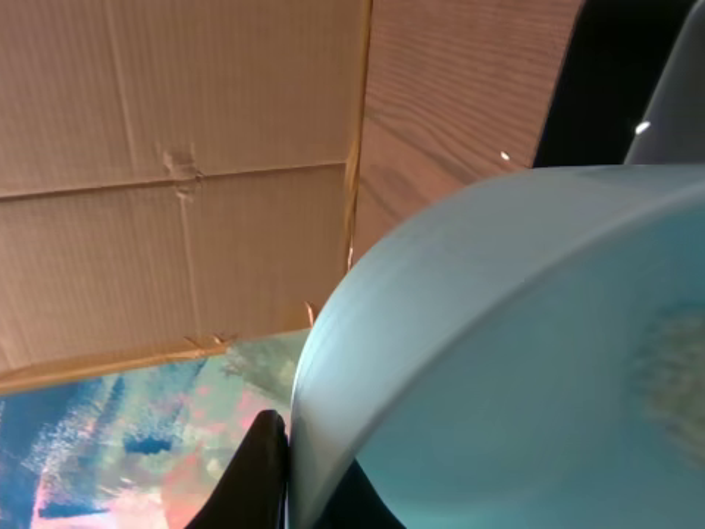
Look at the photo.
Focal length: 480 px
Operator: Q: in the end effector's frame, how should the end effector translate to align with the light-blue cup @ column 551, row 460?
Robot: Right 2.8 inches, then down 1.3 inches
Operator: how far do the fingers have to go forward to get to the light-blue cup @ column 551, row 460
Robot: About 0.9 inches
